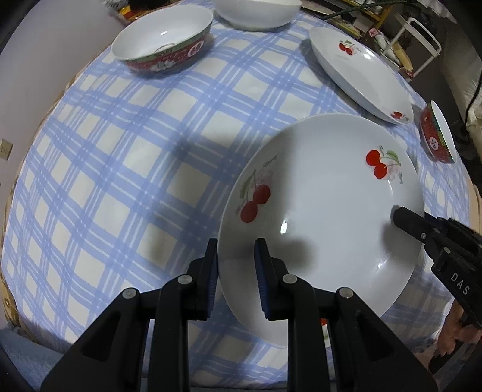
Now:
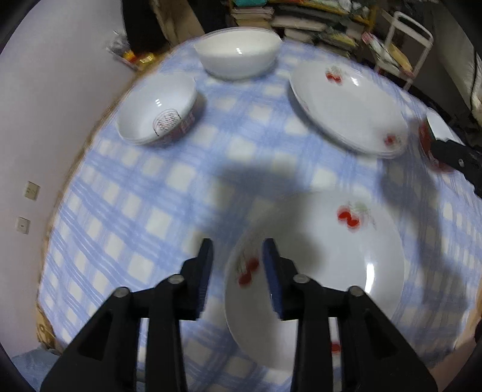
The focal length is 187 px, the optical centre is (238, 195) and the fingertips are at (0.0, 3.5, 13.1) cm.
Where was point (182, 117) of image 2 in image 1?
[193, 40]
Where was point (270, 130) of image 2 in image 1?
[284, 74]
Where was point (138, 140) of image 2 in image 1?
[132, 59]
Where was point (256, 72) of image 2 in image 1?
[270, 28]
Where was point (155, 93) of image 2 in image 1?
[163, 22]
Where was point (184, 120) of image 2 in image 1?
[193, 45]
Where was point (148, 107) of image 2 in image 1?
[151, 33]
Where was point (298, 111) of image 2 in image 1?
[313, 65]
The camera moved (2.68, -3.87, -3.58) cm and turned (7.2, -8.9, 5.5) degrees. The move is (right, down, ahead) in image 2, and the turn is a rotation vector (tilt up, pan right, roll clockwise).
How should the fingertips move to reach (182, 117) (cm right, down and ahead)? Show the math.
Same point in image 1: (193, 40)
Lens distortion: too large to triangulate
Depth by eye ≈ 17.6 cm
Right of the camera ≈ -5.8 cm
Down from the camera ≈ -8.2 cm
Offset = (right, down, depth) − fingertips = (-5.8, -8.2, 17.6) − (0.0, 3.5, 13.1) = (-5.8, -11.7, 4.5) cm
Between the fingers? no
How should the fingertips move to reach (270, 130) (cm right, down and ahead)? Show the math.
Same point in image 1: (284, 74)
Lens distortion: too large to triangulate
Depth by eye ≈ 21.1 cm
Right of the camera ≈ 3.8 cm
Down from the camera ≈ -7.8 cm
Offset = (right, down, depth) − fingertips = (3.8, -7.8, 21.1) − (0.0, 3.5, 13.1) = (3.8, -11.3, 8.0) cm
Between the fingers? no
